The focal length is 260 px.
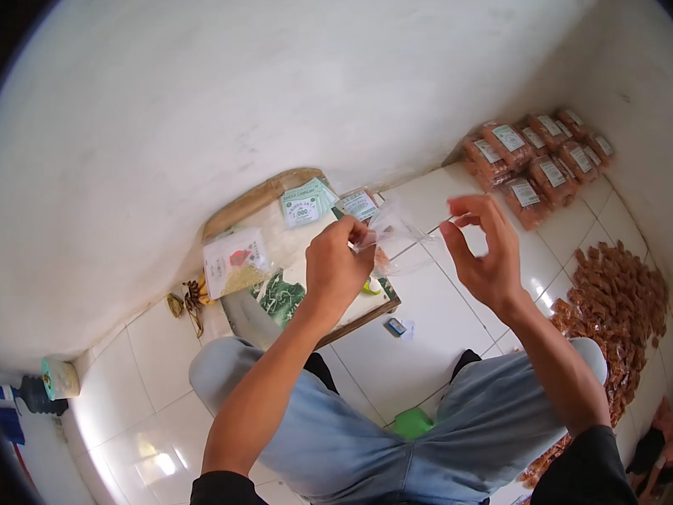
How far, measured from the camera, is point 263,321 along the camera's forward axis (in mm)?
587

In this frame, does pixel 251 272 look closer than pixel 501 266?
No

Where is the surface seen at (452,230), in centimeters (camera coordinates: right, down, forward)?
(11.9, -2.3, 24.6)

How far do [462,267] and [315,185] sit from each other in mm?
505

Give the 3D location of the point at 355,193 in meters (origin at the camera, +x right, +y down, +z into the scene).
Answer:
(0.060, -0.189, 0.820)

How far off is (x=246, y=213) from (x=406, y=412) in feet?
2.308

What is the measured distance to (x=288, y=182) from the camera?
0.648m

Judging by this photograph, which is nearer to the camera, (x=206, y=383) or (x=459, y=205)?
(x=459, y=205)

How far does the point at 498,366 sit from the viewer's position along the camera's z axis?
44.1cm

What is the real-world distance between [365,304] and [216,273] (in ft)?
1.259

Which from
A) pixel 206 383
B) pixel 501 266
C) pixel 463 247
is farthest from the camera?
pixel 206 383

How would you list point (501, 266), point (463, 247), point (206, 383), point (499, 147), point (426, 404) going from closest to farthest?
point (501, 266)
point (463, 247)
point (206, 383)
point (426, 404)
point (499, 147)

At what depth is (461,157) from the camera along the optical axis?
79.9cm

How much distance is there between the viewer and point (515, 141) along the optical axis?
65.8 centimetres

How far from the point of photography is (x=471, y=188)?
800 mm

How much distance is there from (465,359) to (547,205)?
0.614m

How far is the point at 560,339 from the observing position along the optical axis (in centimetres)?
19.8

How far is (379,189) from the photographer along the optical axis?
33.75 inches

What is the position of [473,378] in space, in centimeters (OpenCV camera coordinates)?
(32.0, 29.7, 49.3)

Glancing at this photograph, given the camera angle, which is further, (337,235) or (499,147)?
(499,147)

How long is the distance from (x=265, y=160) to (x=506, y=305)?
22.00 inches

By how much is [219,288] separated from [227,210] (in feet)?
0.665

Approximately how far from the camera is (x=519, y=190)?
2.352 feet
